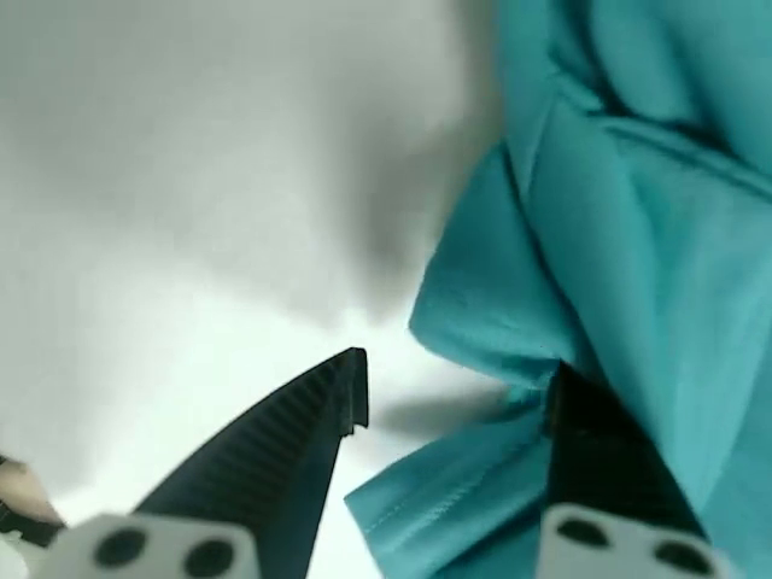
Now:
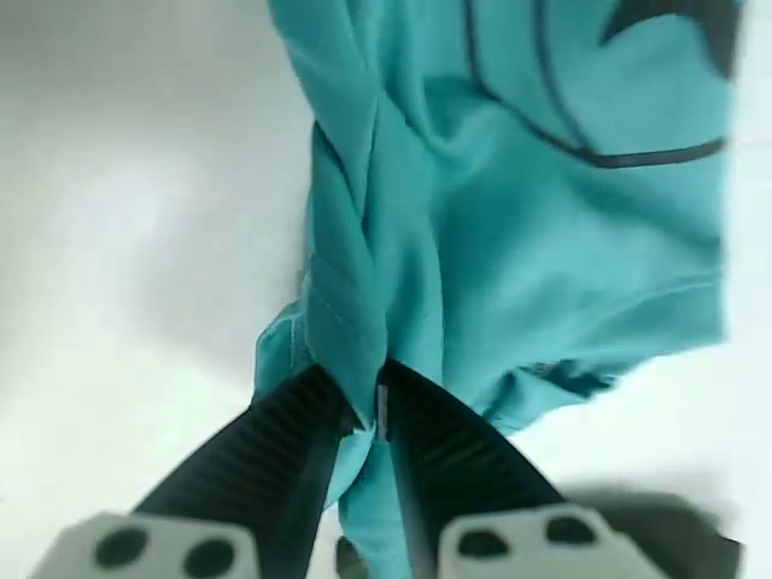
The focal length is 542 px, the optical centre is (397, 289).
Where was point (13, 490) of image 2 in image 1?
hidden
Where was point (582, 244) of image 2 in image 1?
out of view
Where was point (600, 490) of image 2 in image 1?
out of view
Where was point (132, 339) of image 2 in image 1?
hidden
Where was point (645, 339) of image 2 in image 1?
out of view
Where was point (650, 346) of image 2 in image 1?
out of view
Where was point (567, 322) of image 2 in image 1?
out of view
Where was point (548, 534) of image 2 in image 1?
on the gripper
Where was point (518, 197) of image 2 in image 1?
out of view
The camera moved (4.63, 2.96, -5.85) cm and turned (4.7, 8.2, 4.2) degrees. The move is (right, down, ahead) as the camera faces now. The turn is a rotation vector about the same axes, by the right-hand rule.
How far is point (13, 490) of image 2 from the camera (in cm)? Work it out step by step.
Same point in image 1: hidden, so can't triangulate
Depth by eye ≈ 22.3 cm
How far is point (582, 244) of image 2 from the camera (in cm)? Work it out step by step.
Same point in image 1: out of view, so can't triangulate
Depth by eye ≈ 17.2 cm
